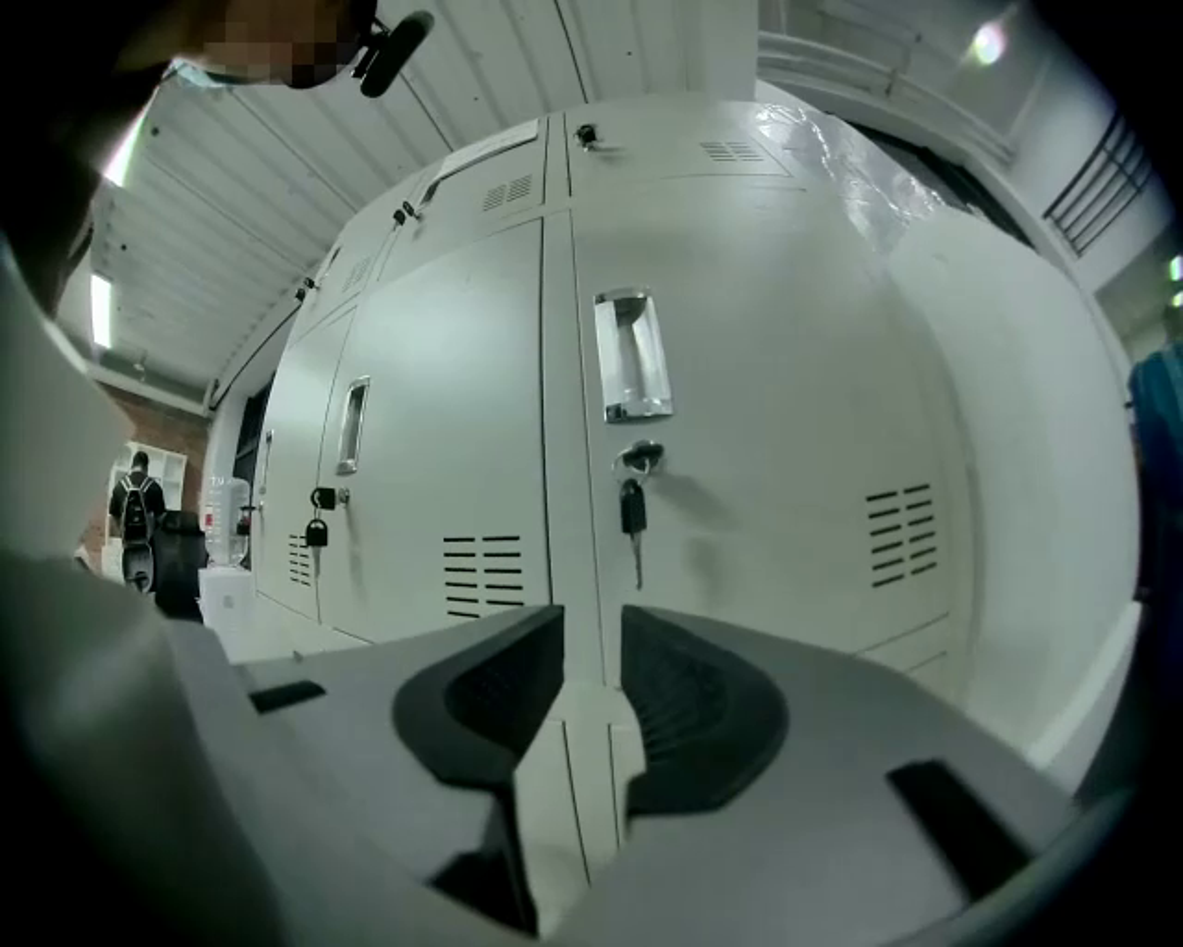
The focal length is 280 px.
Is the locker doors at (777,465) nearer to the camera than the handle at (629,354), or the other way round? the locker doors
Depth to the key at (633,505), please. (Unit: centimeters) around 15 cm
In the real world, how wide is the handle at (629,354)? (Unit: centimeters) around 4 cm
